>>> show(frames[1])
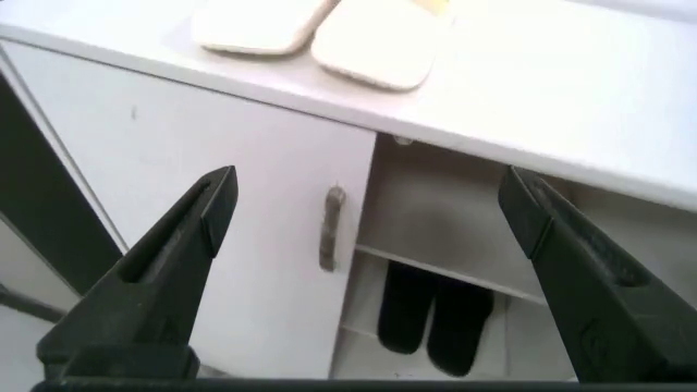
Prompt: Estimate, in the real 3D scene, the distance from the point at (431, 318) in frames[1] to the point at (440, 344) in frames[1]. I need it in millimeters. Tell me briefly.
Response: About 45 millimetres.

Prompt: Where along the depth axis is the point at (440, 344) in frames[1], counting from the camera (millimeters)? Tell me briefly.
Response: About 546 millimetres.

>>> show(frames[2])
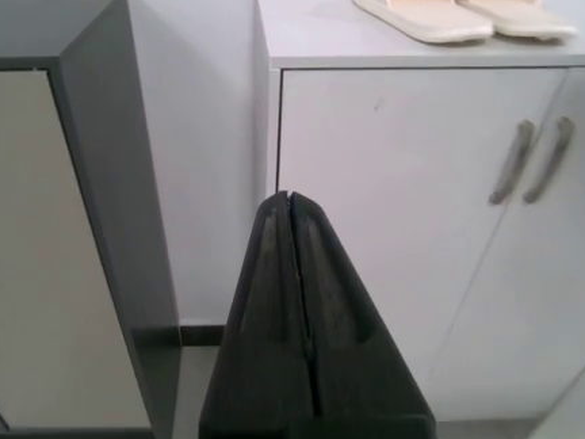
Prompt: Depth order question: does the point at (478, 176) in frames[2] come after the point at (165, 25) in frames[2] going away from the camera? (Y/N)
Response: N.

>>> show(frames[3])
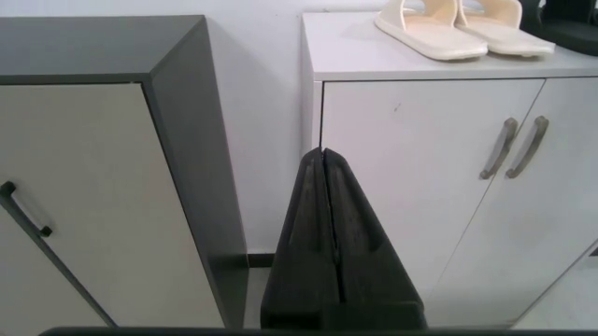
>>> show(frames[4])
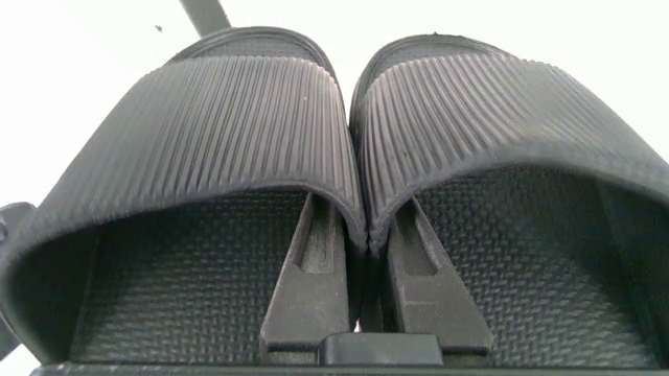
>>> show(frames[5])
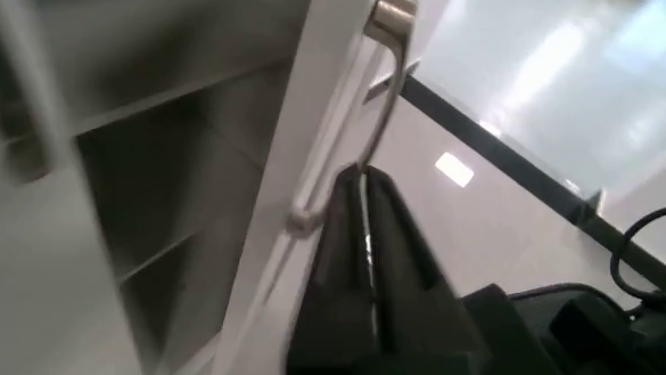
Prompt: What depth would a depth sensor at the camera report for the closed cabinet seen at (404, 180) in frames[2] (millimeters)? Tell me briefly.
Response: Roughly 450 millimetres from the viewpoint.

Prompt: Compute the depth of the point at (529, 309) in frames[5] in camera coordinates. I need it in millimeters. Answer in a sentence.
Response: The depth is 262 millimetres.

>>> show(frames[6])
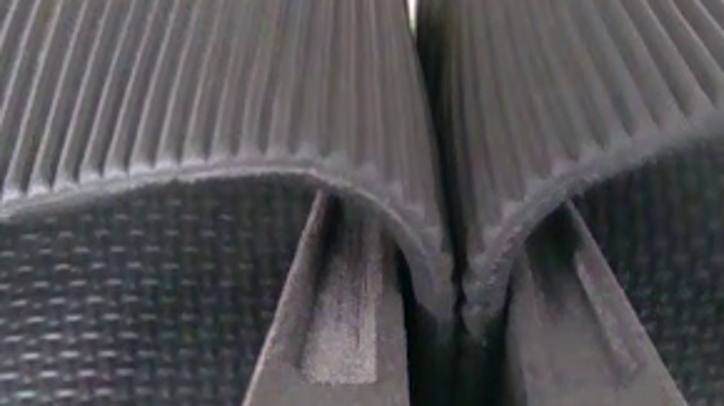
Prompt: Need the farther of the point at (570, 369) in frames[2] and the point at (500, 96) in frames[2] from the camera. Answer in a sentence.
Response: The more distant is the point at (570, 369) in frames[2].

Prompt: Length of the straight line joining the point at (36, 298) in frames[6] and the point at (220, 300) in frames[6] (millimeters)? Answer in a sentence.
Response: My estimate is 32 millimetres.

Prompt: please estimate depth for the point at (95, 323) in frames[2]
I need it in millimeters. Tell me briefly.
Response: 554 millimetres or so.

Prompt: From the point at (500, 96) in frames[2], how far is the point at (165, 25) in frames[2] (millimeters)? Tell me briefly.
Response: Around 429 millimetres, point to point.

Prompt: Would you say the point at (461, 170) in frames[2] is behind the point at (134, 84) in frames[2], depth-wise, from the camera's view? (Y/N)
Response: N.

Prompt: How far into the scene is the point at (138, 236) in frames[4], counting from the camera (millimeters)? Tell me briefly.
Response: 109 millimetres.

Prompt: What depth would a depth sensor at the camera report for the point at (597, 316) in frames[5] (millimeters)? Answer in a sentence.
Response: I'd say 225 millimetres.

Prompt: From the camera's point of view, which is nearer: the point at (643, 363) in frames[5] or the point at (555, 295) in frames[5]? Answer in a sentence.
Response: That's the point at (643, 363) in frames[5].

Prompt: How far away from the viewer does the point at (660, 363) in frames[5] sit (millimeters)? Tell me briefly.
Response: Maybe 201 millimetres.

